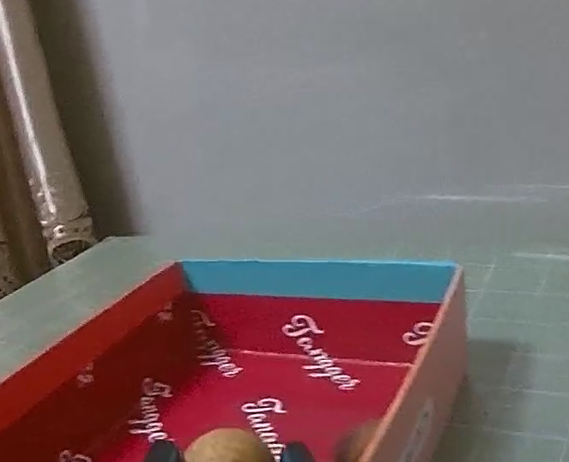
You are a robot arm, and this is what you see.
Estimate the camera's range to the spot at x=20, y=429. Give it in metres. Answer: 0.257 m
Estimate the camera's range to the spot at x=2, y=433. Give it in metres. Answer: 0.248 m
Estimate the camera's range to the spot at x=263, y=216. Give it in metres. Answer: 0.641 m
Estimate the camera's range to the spot at x=251, y=344. Give it in metres. Answer: 0.363 m
Estimate the camera's range to the spot at x=415, y=398. Give it in metres. Answer: 0.213 m
